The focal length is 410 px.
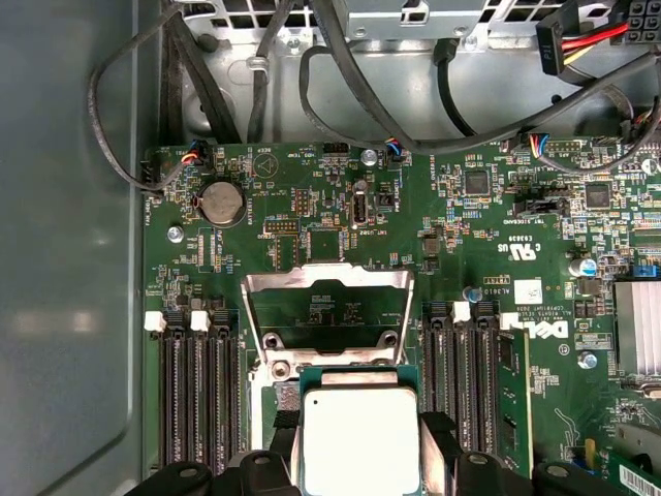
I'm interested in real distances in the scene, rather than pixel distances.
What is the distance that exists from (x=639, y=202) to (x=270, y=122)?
0.188 metres

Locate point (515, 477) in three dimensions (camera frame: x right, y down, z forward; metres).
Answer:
(0.046, 0.056, 0.101)

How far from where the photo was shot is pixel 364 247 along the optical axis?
0.196 m

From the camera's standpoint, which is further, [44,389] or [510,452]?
[510,452]

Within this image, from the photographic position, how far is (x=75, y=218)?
15.1 centimetres

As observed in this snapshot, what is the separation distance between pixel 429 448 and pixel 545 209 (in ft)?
0.409

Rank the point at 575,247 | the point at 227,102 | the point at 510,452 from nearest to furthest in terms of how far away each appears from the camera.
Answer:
the point at 510,452 → the point at 575,247 → the point at 227,102

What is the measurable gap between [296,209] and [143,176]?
7.4 cm

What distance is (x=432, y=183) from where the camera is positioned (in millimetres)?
197

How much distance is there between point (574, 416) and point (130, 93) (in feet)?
0.849

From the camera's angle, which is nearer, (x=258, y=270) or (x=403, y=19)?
(x=403, y=19)

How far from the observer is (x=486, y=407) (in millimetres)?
188

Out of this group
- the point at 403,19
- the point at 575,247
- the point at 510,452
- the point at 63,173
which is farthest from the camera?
the point at 575,247

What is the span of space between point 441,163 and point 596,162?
0.247ft

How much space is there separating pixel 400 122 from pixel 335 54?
86mm

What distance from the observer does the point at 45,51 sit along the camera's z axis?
0.447 ft

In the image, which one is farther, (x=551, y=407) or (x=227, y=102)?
(x=227, y=102)

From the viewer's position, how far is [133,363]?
0.188 meters

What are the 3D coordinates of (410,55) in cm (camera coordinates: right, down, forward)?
(4.2, -10.4, 21.4)

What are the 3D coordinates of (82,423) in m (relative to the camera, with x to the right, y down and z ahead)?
(-0.094, 0.064, 0.153)

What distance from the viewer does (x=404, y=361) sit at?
189mm

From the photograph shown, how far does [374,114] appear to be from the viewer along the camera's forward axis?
0.155 m

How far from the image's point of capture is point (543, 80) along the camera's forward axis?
0.214 metres
